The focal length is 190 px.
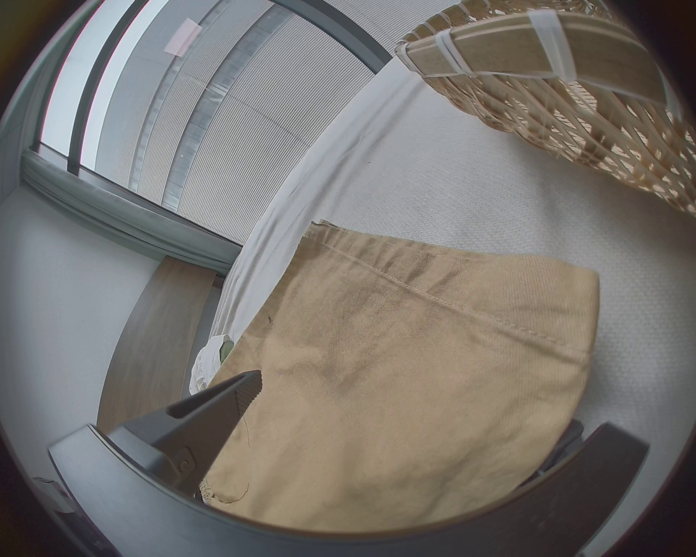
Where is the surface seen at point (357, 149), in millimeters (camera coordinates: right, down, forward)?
(16, -196, 249)

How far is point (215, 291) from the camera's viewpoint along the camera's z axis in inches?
44.01

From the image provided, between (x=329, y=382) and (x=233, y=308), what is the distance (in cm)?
48.0

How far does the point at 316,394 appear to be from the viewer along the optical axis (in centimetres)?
11.9

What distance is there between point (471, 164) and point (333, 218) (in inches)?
6.06

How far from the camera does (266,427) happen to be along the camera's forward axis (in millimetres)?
132

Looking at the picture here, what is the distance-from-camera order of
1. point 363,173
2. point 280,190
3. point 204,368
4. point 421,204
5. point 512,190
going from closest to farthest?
point 512,190 < point 421,204 < point 363,173 < point 204,368 < point 280,190

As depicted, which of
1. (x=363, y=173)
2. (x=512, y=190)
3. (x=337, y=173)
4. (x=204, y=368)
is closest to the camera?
(x=512, y=190)

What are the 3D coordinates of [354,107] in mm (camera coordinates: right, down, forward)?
(24, -523, 447)

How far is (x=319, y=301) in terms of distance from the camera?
0.153 metres

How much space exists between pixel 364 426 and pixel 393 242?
116 millimetres

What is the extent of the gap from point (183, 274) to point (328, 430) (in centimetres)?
137.4

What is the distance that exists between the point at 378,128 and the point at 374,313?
26.8 centimetres

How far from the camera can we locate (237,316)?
436 mm

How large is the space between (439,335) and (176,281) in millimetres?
1388

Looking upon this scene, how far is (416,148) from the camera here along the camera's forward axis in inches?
5.76

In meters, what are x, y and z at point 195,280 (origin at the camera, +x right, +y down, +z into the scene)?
(-0.989, 0.006, 1.021)

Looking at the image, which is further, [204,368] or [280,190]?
[280,190]

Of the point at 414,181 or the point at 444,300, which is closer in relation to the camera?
the point at 444,300

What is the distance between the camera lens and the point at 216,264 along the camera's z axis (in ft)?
3.617

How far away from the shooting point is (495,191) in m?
0.079

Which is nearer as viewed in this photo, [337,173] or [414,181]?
[414,181]

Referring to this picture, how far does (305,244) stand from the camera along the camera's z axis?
20.8cm
